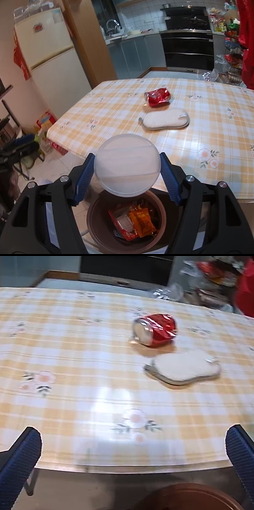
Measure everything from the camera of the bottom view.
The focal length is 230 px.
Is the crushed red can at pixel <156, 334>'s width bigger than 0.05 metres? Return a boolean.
true
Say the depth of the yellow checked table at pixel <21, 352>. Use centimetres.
42.6 centimetres
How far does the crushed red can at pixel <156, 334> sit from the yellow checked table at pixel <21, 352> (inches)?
11.2 inches
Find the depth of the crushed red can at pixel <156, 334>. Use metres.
0.487 metres
